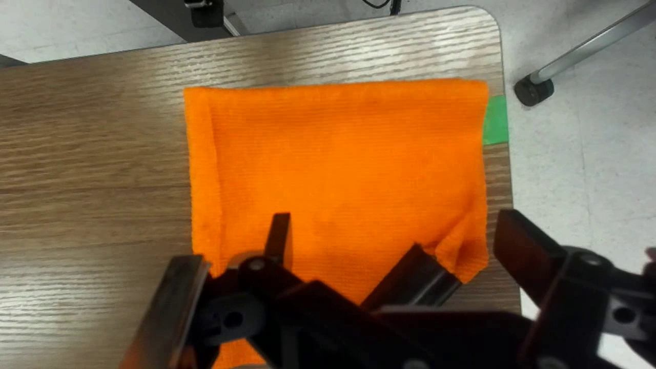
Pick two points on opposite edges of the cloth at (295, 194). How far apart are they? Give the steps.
True size ≈ 15.5 cm
Opposite edges: (191, 198), (485, 188)
Size in the image = sqrt((485 - 191)^2 + (198 - 188)^2) = 294 px
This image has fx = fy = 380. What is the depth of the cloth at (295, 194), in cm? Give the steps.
Depth = focal length * true size / size in the image = 380 * 15.5 / 294 = 20.0 cm
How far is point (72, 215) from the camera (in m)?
0.22
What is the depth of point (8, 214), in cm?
22.5
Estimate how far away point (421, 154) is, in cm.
19.8
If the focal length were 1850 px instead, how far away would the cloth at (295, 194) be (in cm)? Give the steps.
Depth = focal length * true size / size in the image = 1850 * 15.5 / 294 = 97.5 cm
